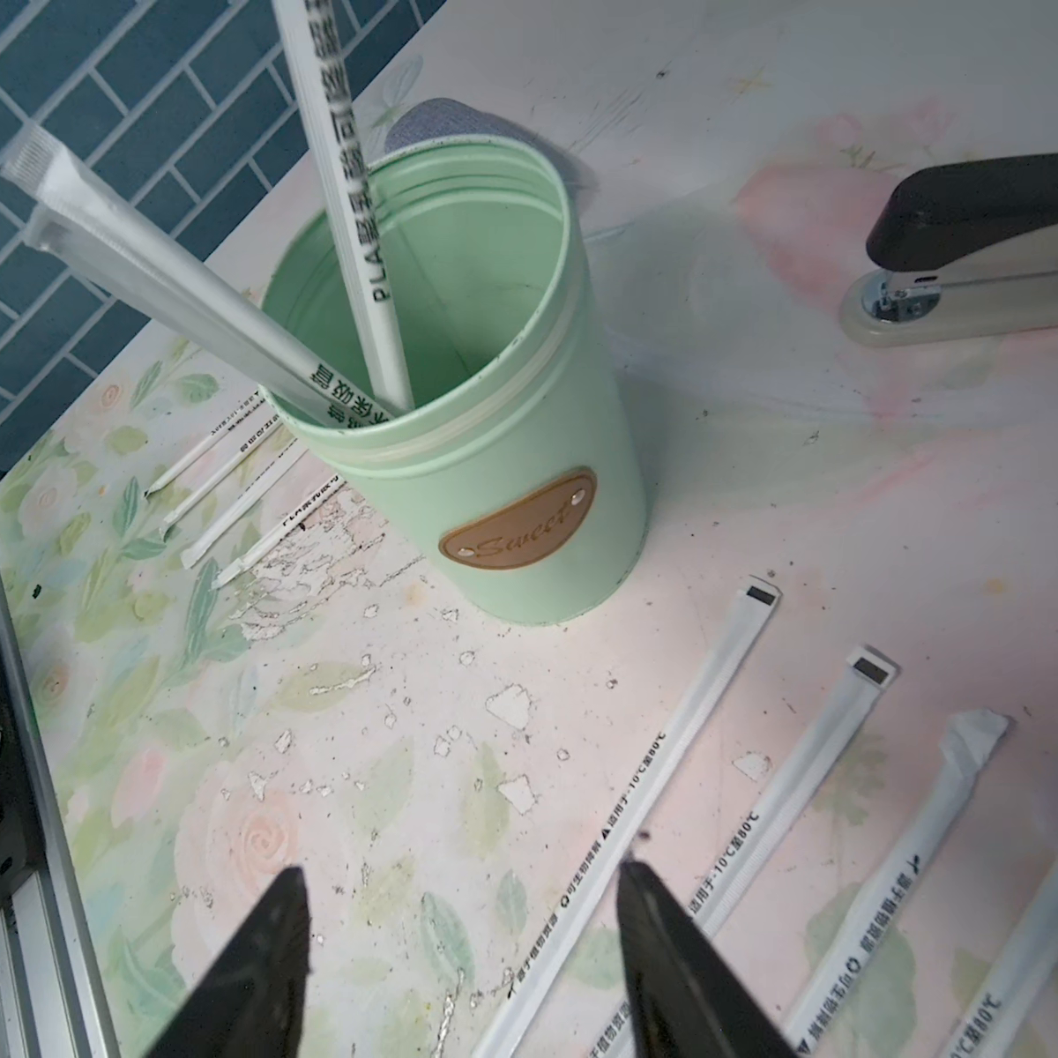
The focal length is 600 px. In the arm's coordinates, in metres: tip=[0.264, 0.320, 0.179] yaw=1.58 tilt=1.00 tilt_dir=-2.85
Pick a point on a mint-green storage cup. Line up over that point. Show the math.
Mint-green storage cup: pixel (500, 475)
Going straight down, the gripper lands at: (616, 886)
Error right in the image ≈ -0.003 m
Error up in the image ≈ 0.104 m
Image right, in the arm's axes = (cos(yaw), sin(yaw)) = (cos(1.58), sin(1.58)) = (-0.009, 1.000)
Image up, in the arm's axes = (-sin(yaw), cos(yaw)) = (-1.000, -0.009)
Move = error right × image right + error up × image up = -0.003 × (-0.009, 1.000) + 0.104 × (-1.000, -0.009) = (-0.104, -0.004) m
New position = tip + move = (0.264, 0.320) + (-0.104, -0.004) = (0.160, 0.316) m
Distance to move = √((-0.104)² + (-0.004)²) = 0.104 m
Lined up to begin with (within 0.02 m)? 0.104 ≥ 0.02, so no
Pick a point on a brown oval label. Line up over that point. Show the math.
Brown oval label: pixel (517, 534)
Going straight down, the gripper lands at: (616, 886)
Error right in the image ≈ -0.008 m
Error up in the image ≈ 0.102 m
Image right, in the arm's axes = (cos(yaw), sin(yaw)) = (cos(1.58), sin(1.58)) = (-0.009, 1.000)
Image up, in the arm's axes = (-sin(yaw), cos(yaw)) = (-1.000, -0.009)
Move = error right × image right + error up × image up = -0.008 × (-0.009, 1.000) + 0.102 × (-1.000, -0.009) = (-0.102, -0.009) m
New position = tip + move = (0.264, 0.320) + (-0.102, -0.009) = (0.162, 0.311) m
Distance to move = √((-0.102)² + (-0.009)²) = 0.102 m
Lined up to begin with (within 0.02 m)? 0.102 ≥ 0.02, so no
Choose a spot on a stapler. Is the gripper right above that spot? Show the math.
Stapler: pixel (1034, 240)
Going straight down, the gripper lands at: (616, 886)
Error right in the image ≈ 0.181 m
Error up in the image ≈ 0.197 m
Image right, in the arm's axes = (cos(yaw), sin(yaw)) = (cos(1.58), sin(1.58)) = (-0.009, 1.000)
Image up, in the arm's axes = (-sin(yaw), cos(yaw)) = (-1.000, -0.009)
Move = error right × image right + error up × image up = 0.181 × (-0.009, 1.000) + 0.197 × (-1.000, -0.009) = (-0.199, 0.179) m
New position = tip + move = (0.264, 0.320) + (-0.199, 0.179) = (0.065, 0.499) m
Distance to move = √((-0.199)² + 0.179²) = 0.268 m
Lined up (within 0.02 m)? 0.268 ≥ 0.02, so no
